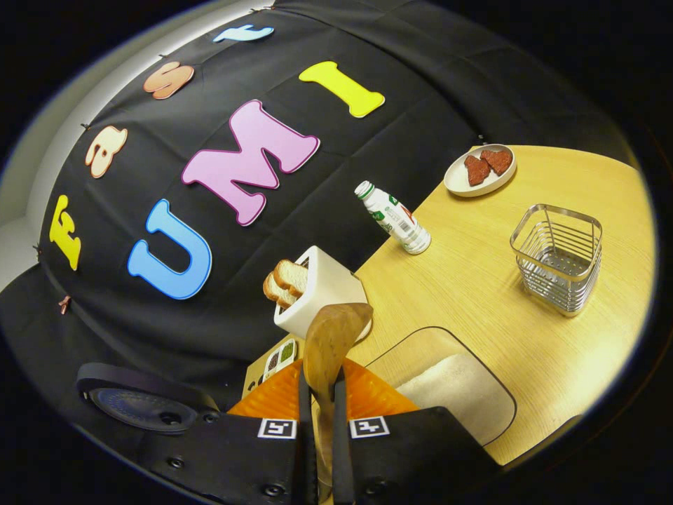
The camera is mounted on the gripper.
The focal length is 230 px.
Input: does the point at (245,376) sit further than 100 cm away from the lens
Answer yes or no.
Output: No
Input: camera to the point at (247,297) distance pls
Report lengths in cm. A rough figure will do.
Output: Maybe 69 cm.
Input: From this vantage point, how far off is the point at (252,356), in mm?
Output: Approximately 723 mm.
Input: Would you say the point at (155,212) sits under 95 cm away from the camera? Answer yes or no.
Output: Yes
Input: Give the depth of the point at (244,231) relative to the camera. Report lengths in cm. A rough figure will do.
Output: It's roughly 64 cm from the lens.
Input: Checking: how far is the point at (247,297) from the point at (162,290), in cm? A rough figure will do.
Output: Straight line: 34 cm.
